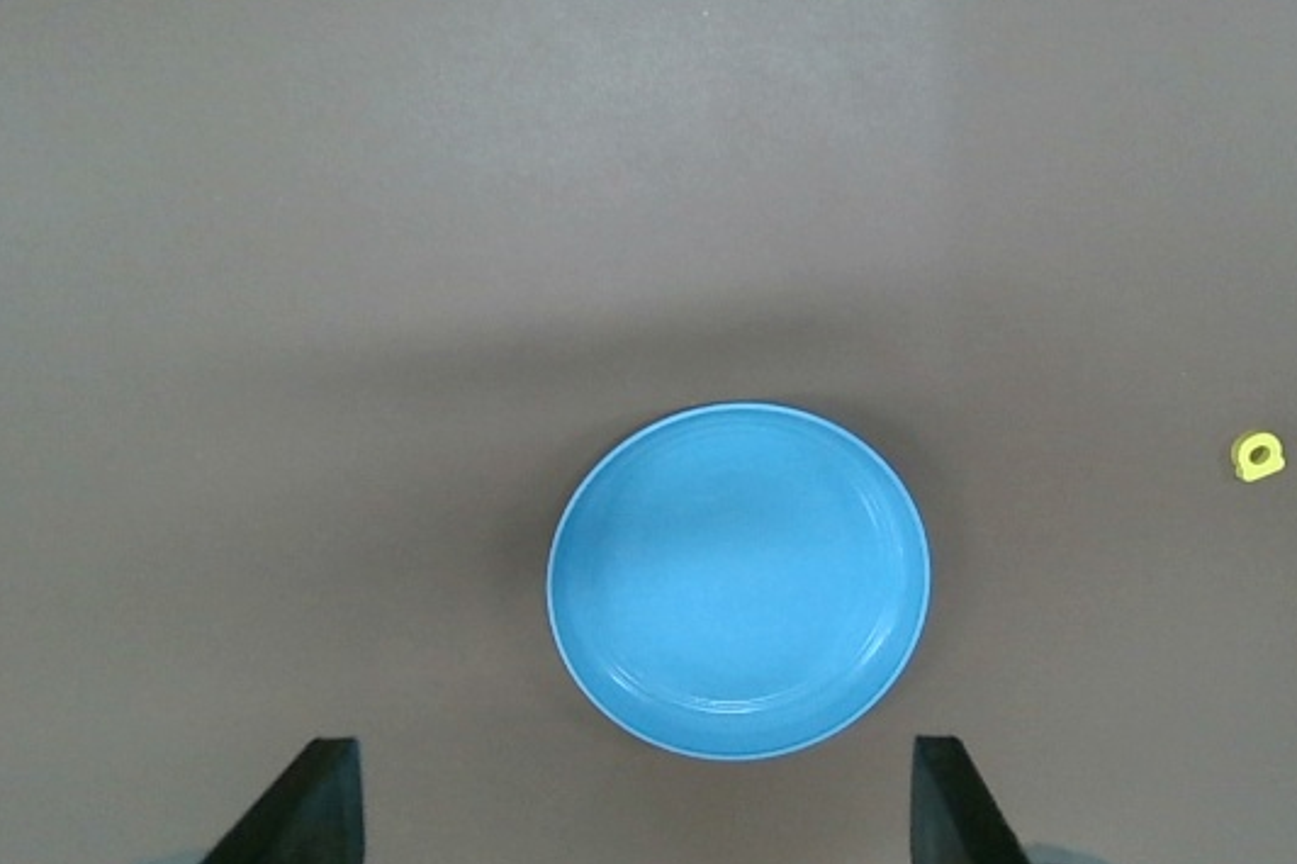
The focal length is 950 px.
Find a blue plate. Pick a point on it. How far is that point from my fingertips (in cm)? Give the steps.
Where the fingertips would meet: pixel (639, 759), depth ≈ 16.4 cm
Blue plate: pixel (743, 551), depth ≈ 50.5 cm
Forward = object depth − fingertip depth = 50.5 − 16.4 = 34.1 cm
Right of the fingertips ≈ 3.4 cm
Down from the fingertips ≈ 1.7 cm
Total distance = √(forward² + right² + down²) = √(34.1² + 3.4² + 1.7²) = 34.3 cm
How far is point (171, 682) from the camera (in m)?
0.51
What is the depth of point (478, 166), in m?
0.46
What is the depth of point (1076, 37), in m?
0.46
